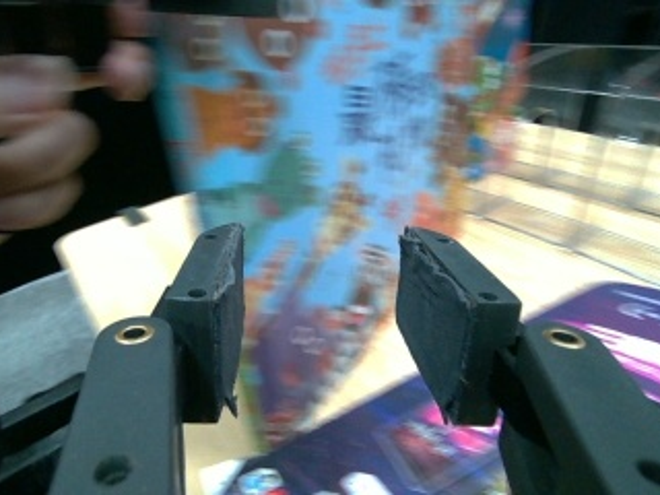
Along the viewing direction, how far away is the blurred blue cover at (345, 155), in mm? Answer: Its depth is about 205 mm.
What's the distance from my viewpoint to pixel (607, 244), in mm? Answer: Approximately 375 mm.
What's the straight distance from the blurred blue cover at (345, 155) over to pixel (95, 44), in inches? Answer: The distance is about 4.3 in.
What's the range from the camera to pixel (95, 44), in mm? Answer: That's 140 mm.
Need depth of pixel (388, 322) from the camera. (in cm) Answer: It's roughly 30.8 cm from the lens.
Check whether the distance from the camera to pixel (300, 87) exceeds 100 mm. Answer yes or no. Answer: Yes
